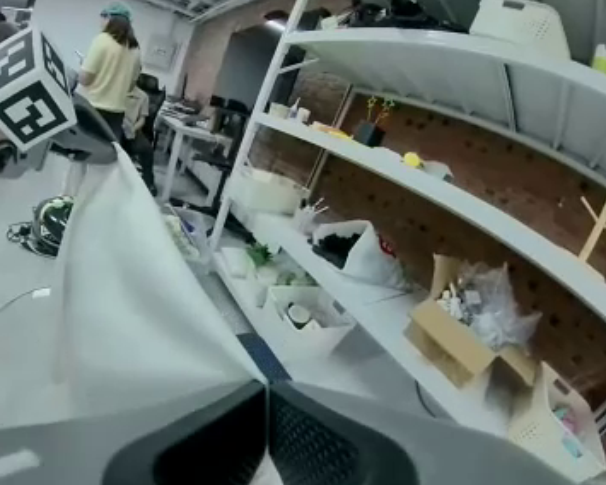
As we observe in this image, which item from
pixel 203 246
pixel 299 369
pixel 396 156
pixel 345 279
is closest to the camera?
pixel 396 156

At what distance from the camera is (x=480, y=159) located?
3.565 feet

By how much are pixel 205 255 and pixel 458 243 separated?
136.2 centimetres

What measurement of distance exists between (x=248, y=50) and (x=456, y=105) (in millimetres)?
1515

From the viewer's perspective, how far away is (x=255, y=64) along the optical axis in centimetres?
161.2

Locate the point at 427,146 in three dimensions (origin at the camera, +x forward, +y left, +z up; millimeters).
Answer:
(1267, -657, 504)

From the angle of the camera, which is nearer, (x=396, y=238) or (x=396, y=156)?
(x=396, y=156)

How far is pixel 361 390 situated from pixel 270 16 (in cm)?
240.1

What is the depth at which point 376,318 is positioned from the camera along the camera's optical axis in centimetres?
75.6

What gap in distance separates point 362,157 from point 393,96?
0.833m

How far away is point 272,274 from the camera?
1.314 metres

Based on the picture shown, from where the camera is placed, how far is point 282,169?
6.791ft

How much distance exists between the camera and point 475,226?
1.110 metres

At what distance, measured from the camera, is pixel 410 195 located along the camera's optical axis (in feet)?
4.386

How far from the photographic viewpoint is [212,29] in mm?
3249

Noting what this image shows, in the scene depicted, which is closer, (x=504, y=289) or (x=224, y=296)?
(x=504, y=289)

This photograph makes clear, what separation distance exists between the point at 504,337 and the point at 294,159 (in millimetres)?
1757

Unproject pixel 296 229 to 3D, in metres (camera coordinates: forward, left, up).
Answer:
(1.128, 0.029, 0.057)

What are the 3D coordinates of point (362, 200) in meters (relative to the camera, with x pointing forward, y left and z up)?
(1.538, -0.360, 0.252)

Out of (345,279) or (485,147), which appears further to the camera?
(485,147)

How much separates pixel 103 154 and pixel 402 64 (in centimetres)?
107.1

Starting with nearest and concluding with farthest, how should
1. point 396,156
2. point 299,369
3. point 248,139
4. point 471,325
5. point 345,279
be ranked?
point 471,325 < point 396,156 < point 345,279 < point 299,369 < point 248,139

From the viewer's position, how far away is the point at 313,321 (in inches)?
42.31
